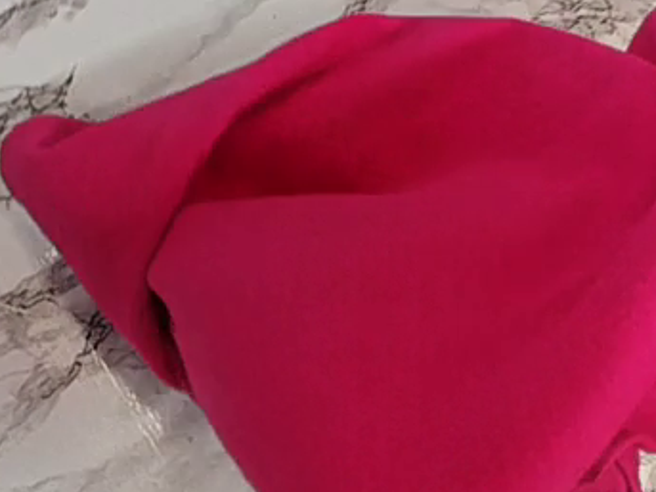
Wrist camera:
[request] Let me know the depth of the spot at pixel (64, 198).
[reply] 19.9 centimetres
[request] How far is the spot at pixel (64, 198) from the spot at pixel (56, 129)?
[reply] 5.1 centimetres
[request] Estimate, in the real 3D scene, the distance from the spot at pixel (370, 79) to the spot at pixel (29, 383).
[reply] 17.4 centimetres
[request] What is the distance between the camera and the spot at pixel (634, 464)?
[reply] 27.6 centimetres
